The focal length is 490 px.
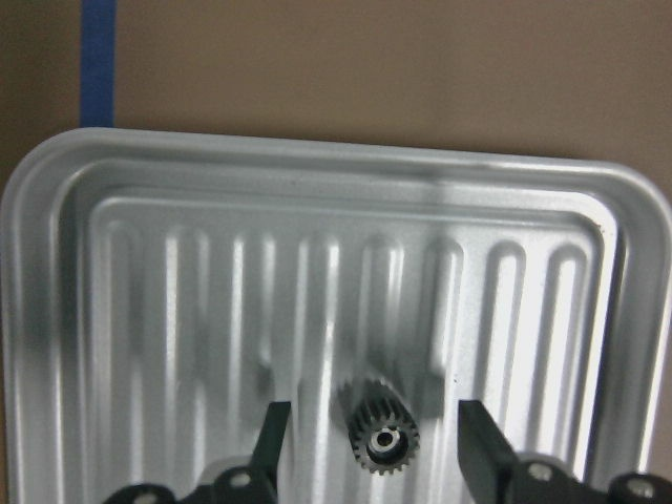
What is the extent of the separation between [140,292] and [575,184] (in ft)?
0.453

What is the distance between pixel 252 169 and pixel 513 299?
92 millimetres

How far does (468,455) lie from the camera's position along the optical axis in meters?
0.143

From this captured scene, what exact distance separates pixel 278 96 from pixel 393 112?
35mm

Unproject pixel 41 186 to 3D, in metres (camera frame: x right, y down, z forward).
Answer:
(-0.084, -0.019, 0.137)

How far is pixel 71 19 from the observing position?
14.2cm

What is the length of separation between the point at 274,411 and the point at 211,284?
0.043 m

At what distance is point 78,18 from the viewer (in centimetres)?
14.2

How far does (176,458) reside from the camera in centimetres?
15.8

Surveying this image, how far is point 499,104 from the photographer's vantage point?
0.498 ft

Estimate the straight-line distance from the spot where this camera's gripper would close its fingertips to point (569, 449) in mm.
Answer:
68

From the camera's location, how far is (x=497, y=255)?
6.11 inches

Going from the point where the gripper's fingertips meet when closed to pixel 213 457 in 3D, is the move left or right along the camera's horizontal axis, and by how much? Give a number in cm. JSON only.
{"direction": "left", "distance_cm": 5.2}

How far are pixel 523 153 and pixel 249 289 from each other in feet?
0.315

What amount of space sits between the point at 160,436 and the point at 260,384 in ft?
0.120

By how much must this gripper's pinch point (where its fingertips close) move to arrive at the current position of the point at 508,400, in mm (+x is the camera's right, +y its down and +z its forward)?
(45, -8, 2)

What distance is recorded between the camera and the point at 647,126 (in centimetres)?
15.5

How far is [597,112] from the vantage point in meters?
0.154

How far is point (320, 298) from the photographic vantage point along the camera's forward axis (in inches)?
6.06

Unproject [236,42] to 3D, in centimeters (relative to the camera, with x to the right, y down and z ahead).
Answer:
(-3.0, -6.2, 14.5)

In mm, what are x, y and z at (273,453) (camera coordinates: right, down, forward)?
(-16, 51, 124)
